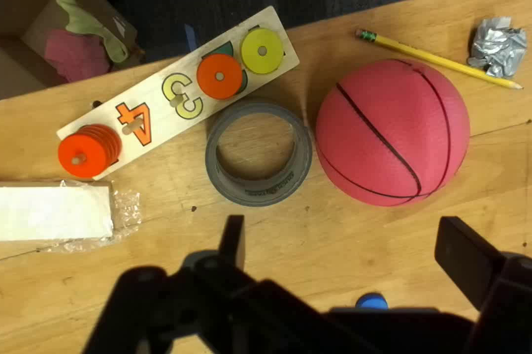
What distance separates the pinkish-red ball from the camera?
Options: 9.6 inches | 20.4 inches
9.6 inches
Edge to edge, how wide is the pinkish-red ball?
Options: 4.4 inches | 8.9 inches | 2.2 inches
4.4 inches
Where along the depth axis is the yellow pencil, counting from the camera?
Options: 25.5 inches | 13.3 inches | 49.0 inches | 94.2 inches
13.3 inches
